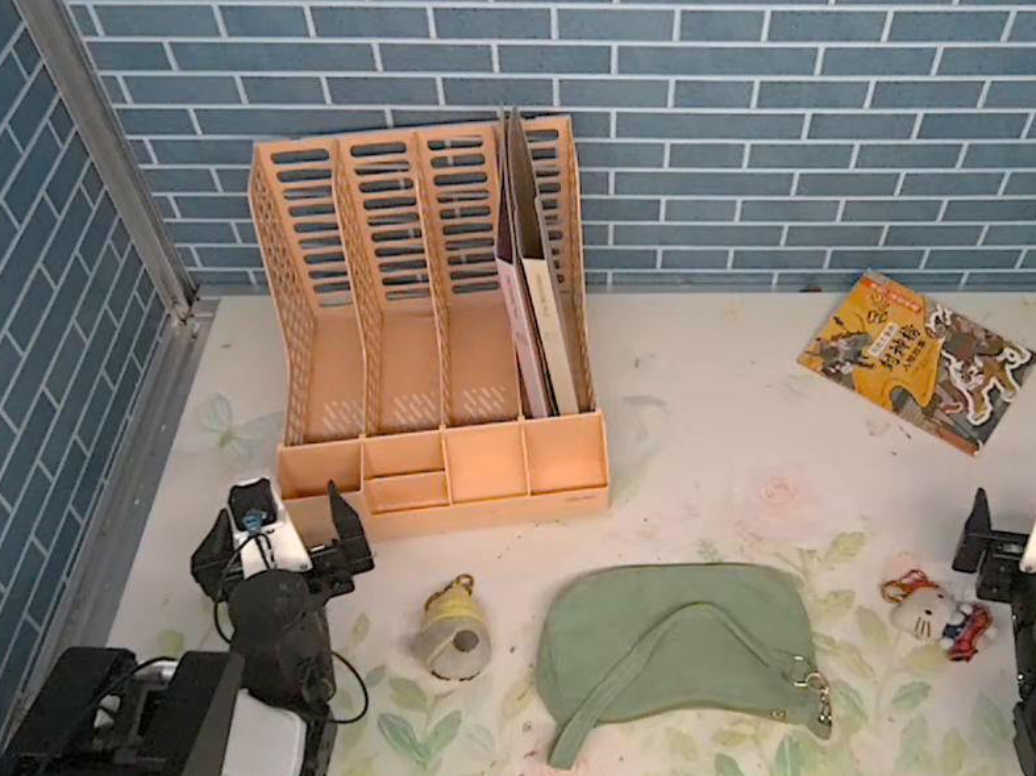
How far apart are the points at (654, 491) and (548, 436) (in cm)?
14.1
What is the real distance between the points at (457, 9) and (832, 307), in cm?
57.7
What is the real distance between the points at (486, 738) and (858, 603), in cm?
38.3
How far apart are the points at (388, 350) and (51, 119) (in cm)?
42.4
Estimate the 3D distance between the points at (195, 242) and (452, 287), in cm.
33.5
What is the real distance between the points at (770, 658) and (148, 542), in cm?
64.6
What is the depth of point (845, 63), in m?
1.02
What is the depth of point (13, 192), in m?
0.93
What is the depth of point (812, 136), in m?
1.09
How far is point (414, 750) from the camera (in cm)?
86.8
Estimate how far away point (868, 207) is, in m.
1.17
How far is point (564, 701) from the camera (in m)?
0.86
